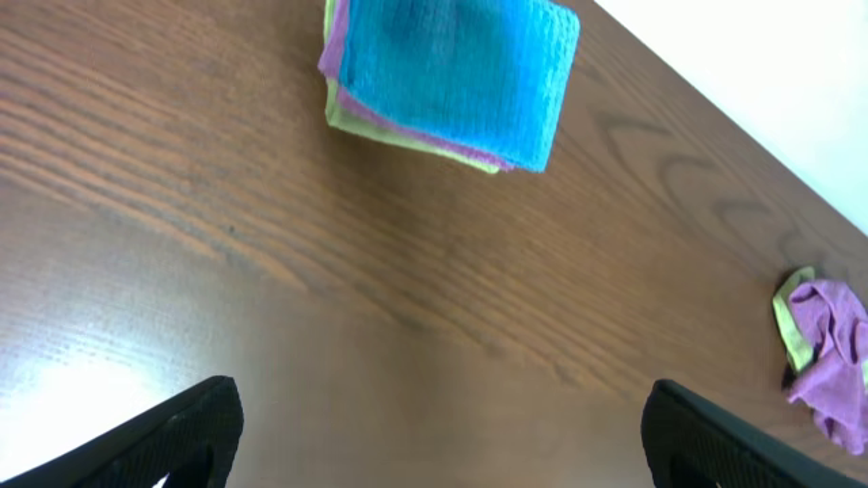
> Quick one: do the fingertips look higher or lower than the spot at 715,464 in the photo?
Higher.
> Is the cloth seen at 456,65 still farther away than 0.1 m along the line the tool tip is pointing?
Yes.
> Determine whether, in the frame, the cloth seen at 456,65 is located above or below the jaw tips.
Above.
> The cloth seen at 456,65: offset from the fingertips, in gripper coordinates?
Right by 0.012 m; up by 0.051 m; forward by 0.228 m.
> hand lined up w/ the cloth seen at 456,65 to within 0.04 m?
No.
